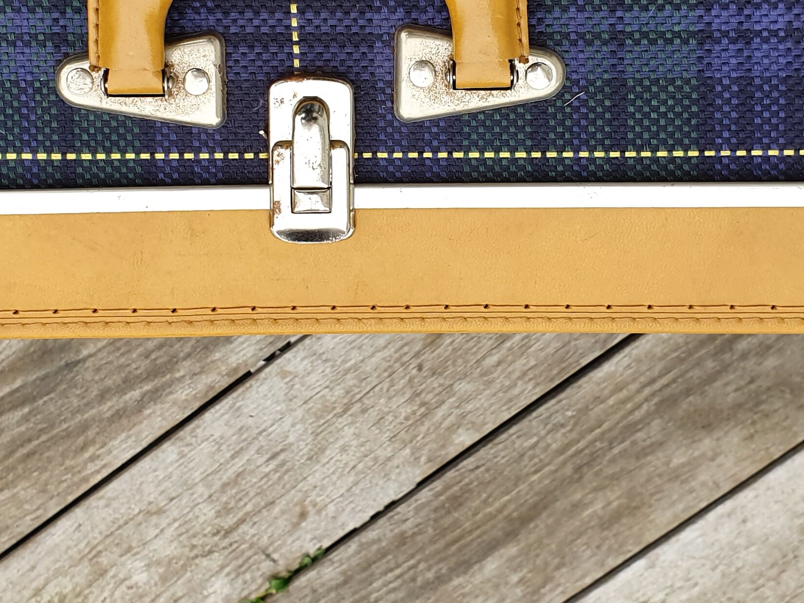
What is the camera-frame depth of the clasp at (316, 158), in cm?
41.9
